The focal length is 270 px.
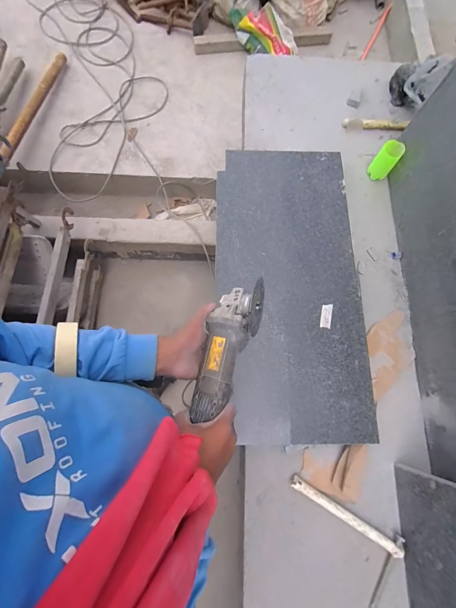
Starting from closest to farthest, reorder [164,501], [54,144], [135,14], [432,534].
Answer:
[164,501], [432,534], [54,144], [135,14]

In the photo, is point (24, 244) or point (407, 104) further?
point (24, 244)

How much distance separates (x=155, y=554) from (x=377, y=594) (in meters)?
0.647

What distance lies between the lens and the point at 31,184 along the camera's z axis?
1542mm

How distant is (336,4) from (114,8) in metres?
1.496

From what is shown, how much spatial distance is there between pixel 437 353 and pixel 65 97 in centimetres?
226.9

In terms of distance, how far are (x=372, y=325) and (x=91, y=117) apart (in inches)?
71.45

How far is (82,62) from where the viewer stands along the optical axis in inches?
67.80

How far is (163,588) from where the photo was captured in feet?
0.625

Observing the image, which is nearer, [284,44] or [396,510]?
[396,510]

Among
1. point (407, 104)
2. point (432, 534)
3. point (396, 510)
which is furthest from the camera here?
point (407, 104)

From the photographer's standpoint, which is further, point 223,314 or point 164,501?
point 223,314

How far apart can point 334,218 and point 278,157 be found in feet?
0.804

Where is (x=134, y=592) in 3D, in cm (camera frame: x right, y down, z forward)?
(-5.8, 18.0, 17.1)

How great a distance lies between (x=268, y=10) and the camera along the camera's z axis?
1.562 m

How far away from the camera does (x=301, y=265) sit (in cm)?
69.8

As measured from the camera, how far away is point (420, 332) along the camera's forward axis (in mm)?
660

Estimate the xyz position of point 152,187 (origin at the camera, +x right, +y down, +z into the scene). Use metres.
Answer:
(-0.436, -0.668, 1.573)

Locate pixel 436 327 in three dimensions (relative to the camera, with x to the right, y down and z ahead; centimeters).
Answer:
(46.4, 5.2, 60.9)

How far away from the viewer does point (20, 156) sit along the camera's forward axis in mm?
1555

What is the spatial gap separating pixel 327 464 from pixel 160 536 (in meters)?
0.513

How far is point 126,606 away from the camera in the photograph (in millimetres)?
162

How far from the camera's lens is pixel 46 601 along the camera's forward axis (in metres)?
0.141
